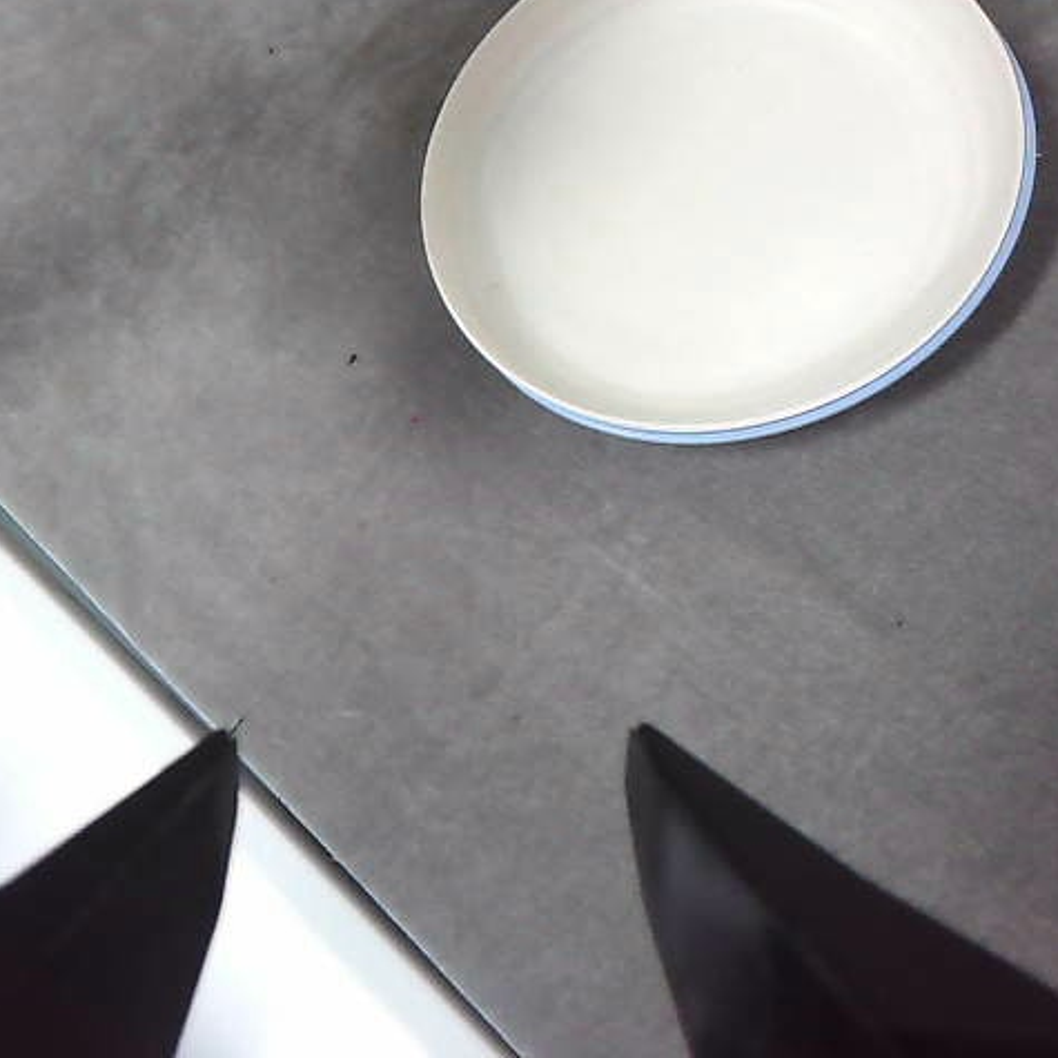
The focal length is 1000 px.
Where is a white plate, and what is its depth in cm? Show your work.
Position in the image: (733, 201)
Edges: (422, 217), (1025, 217)
Size in the image = 1025 - 422 = 603 px
Physical size ~ 20.4 cm
Depth = focal length * physical size / size in the image = 1000 * 20.4 / 603 = 33.8 cm
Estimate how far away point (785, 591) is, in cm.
32.9
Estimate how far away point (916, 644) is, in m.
0.310
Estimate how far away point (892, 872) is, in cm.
29.6
